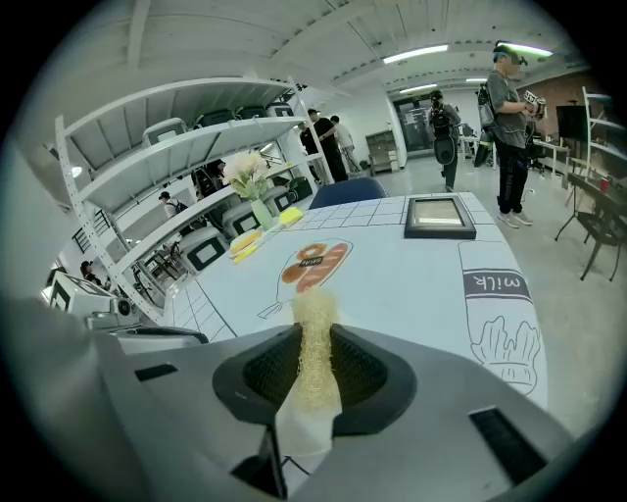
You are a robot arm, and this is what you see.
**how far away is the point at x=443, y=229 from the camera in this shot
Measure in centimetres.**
roughly 18.8 cm

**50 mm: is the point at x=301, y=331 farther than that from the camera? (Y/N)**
Y

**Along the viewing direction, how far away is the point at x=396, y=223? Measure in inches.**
roughly 10.7 in

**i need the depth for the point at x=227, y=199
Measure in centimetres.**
roughly 87.5 cm

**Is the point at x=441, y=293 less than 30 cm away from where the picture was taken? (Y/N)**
Y

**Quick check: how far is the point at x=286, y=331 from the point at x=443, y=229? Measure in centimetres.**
roughly 25.4 cm

